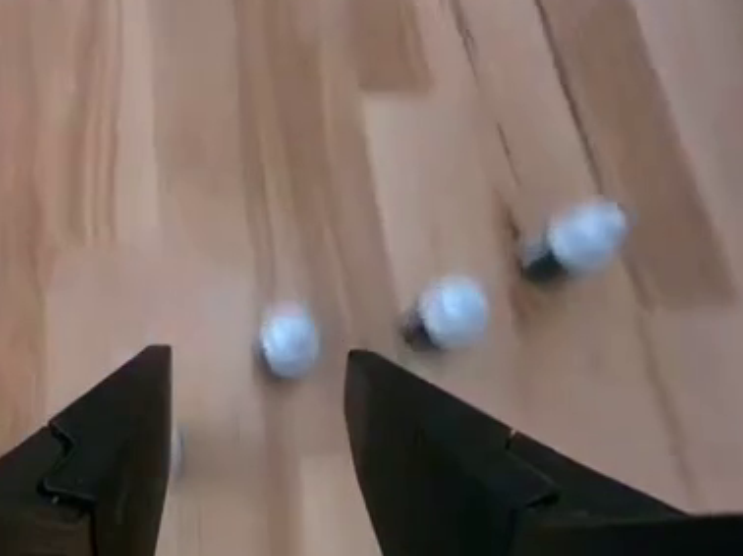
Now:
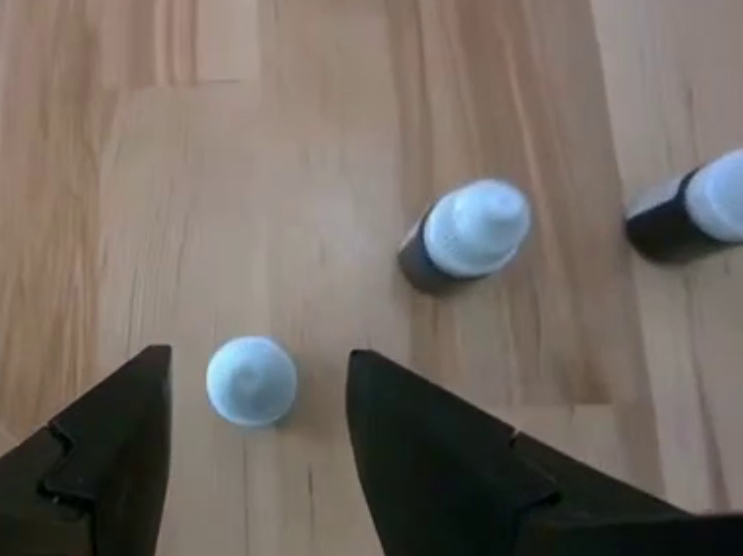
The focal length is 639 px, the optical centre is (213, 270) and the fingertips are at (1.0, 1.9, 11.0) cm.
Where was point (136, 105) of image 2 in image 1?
[72, 258]
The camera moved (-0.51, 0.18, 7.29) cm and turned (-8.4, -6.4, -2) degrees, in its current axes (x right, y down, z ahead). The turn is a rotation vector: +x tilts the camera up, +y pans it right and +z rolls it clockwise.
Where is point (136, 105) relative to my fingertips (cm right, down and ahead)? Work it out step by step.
In image 1: (72, 258)
Lens distortion: small
Corrected for the turn = (72, 258) rotated by (8.4, 6.4, 2) degrees = (146, 161)
Parallax in y = 161 - 105 = 56 px
Pixels from centre = 161 - 270 = -109 px
Depth = (focal length · move down - pixels from centre · move ahead) / parallax = (639 · 0.18 - (-109) · 7.29) / 56 = (115.02 - (-794.61)) / 56 = 909.63 / 56 = 16.2 cm
Right of the camera = (x - centre x) · depth / focal length = (136 - 213) · 16.2 / 639 = -2.0 cm
Down from the camera = (y - centre y) · depth / focal length = (105 - 270) · 16.2 / 639 = -4.2 cm
Offset = (right, down, depth) - fingertips = (-2.0, -4.2, 16.2) - (1.0, 1.9, 11.0) = (-3.0, -6.1, 5.2) cm
Between the fingers? no
